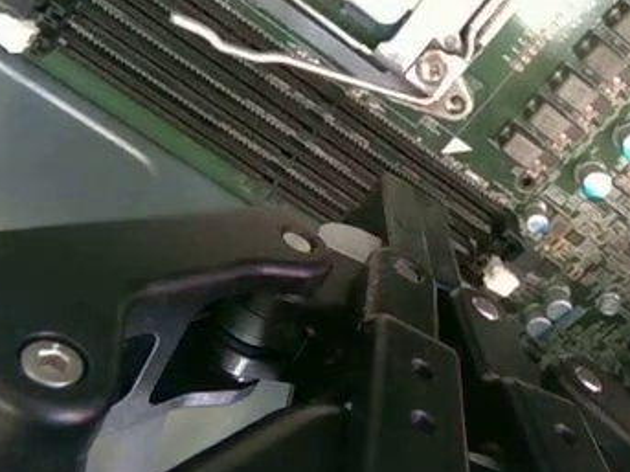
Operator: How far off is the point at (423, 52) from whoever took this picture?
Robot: Roughly 19.3 centimeters.
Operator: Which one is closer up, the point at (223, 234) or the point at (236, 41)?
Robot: The point at (223, 234).
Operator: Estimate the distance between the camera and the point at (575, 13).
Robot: Roughly 18.8 centimeters.
